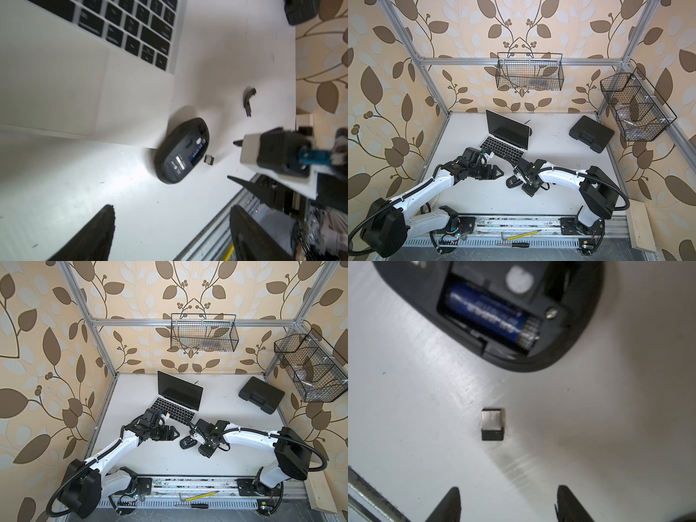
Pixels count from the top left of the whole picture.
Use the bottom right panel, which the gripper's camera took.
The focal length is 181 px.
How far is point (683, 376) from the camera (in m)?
0.101
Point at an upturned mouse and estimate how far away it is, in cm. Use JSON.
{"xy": [400, 281], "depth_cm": 7.7}
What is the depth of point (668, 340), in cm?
9.5
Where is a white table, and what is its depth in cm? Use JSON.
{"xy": [634, 405], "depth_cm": 10.9}
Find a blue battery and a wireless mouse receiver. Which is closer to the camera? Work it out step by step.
Blue battery: at (489, 314), depth ≈ 7.9 cm
Wireless mouse receiver: at (493, 423), depth ≈ 11.3 cm
Compare the depths: 7.9 < 11.3
Answer: blue battery
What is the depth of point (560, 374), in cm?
10.6
